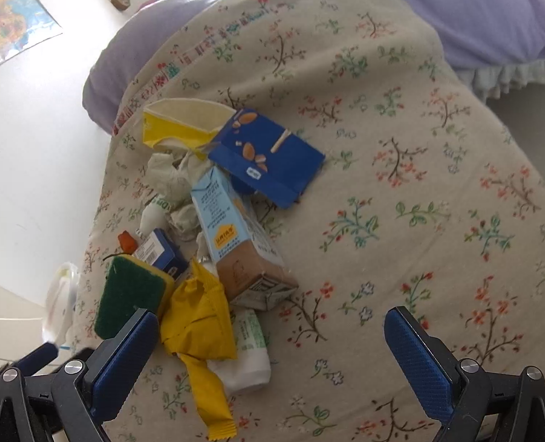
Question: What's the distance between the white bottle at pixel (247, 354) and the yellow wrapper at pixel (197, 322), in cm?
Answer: About 4.5 cm, straight-line.

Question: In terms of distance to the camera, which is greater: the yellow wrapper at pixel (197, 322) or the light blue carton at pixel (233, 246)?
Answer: The light blue carton, I'd say.

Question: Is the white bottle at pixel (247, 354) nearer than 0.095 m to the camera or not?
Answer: No.

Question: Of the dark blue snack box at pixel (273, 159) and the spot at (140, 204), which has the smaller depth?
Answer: The dark blue snack box at pixel (273, 159) sits closer.

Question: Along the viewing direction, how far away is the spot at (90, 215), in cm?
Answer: It's 79.9 cm away.

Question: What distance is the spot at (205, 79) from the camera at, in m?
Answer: Estimated at 0.255 m.

